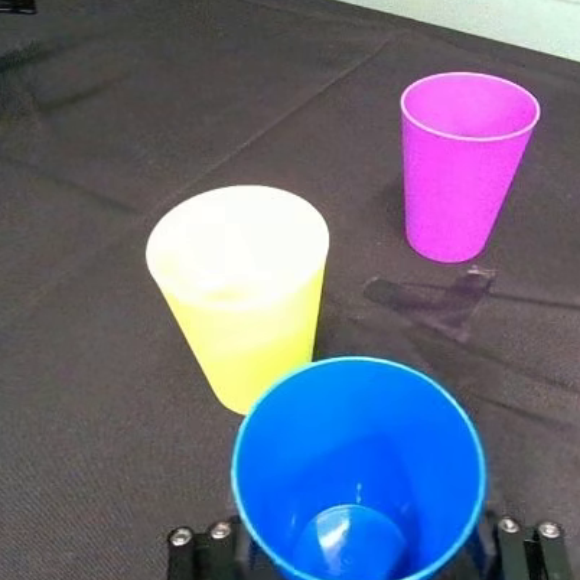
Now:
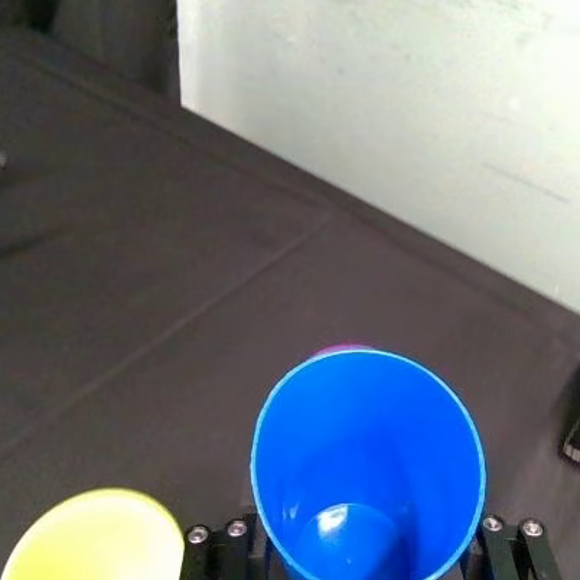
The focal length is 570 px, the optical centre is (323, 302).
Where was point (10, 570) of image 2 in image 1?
[153, 241]
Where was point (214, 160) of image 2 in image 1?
[262, 7]
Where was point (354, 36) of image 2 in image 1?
out of view
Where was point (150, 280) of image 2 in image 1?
[221, 104]
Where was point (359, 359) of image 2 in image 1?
moved
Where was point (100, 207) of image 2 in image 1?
[157, 54]
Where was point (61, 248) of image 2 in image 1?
[127, 89]
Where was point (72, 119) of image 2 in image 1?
out of view
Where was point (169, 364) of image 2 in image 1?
[256, 164]
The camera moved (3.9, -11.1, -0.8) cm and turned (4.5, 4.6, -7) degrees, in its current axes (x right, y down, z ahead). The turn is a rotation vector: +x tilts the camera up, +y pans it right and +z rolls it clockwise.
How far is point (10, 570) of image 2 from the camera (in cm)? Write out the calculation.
Match in image 1: (153, 241)
Lens distortion: small
With the camera's turn undone = (153, 241) rotated by (-4.5, -4.6, 7) degrees = (110, 261)
Parallax in y = 261 - 570 = -309 px
Pixels from centre = 261 - 302 = -41 px
Depth = (focal length * move down - pixels from centre * move ahead) / parallax = (570 * (-11.1) - (-41) * (-0.8)) / (-309) = (-6327 - 32.8) / (-309) = -6359.8 / (-309) = 20.6 cm
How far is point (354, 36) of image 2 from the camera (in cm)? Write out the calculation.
Match in image 1: out of view, so can't triangulate
Estimated depth ≈ 78.3 cm
